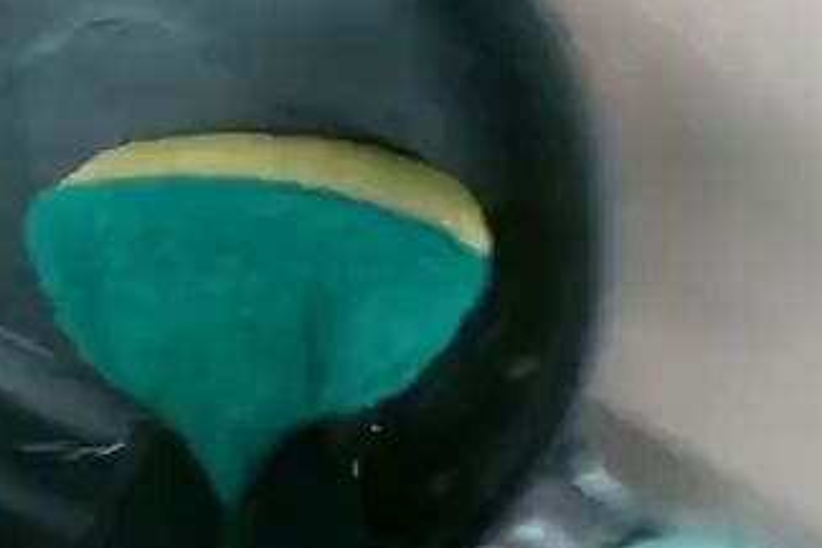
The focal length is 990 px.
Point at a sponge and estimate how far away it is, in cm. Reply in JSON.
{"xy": [260, 285], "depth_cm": 13.8}
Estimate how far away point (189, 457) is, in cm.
13.2
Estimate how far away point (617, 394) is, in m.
0.177
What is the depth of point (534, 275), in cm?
15.4
